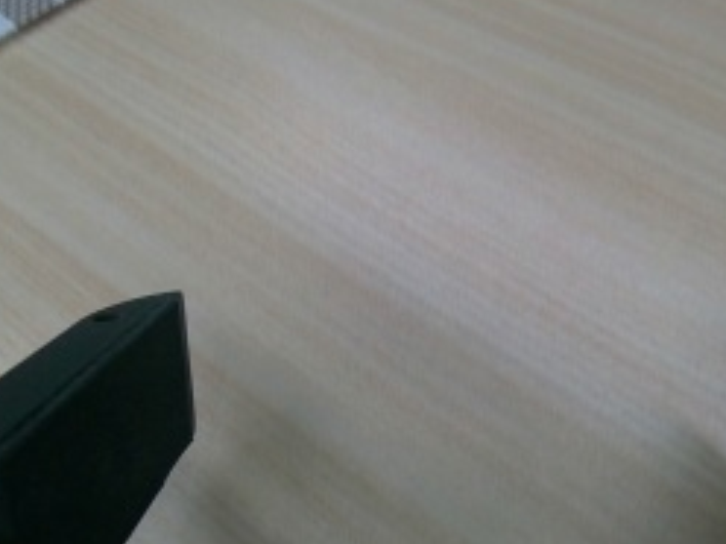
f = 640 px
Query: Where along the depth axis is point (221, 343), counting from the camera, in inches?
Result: 4.5 in
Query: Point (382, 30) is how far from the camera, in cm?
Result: 15.0 cm
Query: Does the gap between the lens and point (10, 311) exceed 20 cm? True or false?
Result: false
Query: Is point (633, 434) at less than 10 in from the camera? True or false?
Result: true
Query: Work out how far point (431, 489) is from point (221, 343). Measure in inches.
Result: 1.7 in
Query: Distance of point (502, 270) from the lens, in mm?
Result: 120 mm
